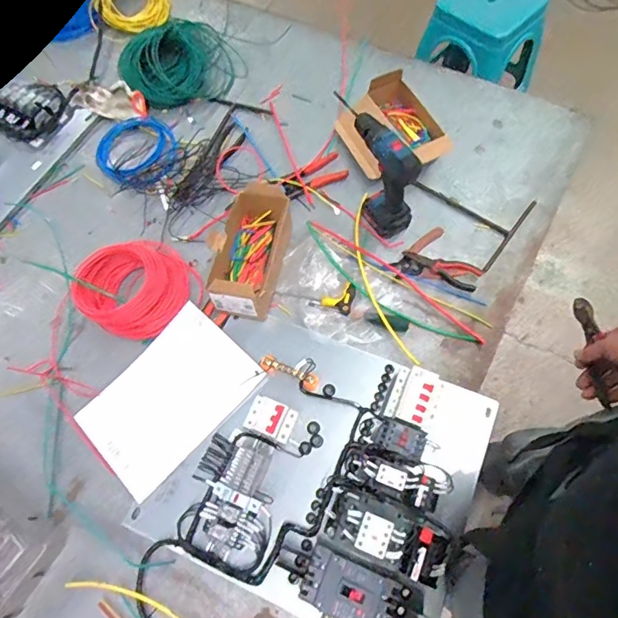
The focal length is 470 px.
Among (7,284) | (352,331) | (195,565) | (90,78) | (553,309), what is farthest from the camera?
(553,309)

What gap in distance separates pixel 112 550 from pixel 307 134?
917mm

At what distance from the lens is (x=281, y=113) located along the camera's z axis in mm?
1108

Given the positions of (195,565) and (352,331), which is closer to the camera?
(195,565)

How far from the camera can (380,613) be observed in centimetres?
64.9

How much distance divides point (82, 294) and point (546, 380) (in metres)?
1.251

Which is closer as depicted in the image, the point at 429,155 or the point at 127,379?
the point at 127,379

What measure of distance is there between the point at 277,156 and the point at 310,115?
0.513 ft

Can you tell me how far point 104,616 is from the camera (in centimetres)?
71.0

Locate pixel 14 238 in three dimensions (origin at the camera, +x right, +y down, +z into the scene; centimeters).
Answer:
(-61.4, -14.7, 98.5)

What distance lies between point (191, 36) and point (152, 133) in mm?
252

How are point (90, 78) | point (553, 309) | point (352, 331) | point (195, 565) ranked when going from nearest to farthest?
1. point (195, 565)
2. point (352, 331)
3. point (90, 78)
4. point (553, 309)

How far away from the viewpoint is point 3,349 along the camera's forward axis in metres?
0.914

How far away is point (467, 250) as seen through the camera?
3.008 ft

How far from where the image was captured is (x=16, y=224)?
1.013 meters

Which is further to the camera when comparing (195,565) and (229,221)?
(229,221)

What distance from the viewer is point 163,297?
891mm

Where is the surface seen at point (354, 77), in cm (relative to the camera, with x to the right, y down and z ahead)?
(11.8, -59.5, 121.4)

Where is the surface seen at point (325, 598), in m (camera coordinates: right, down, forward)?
(0.022, 0.397, 0.647)

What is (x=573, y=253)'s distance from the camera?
155.6cm

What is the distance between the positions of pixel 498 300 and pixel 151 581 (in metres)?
0.748

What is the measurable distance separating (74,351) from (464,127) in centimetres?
92.5

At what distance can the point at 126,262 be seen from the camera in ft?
3.018
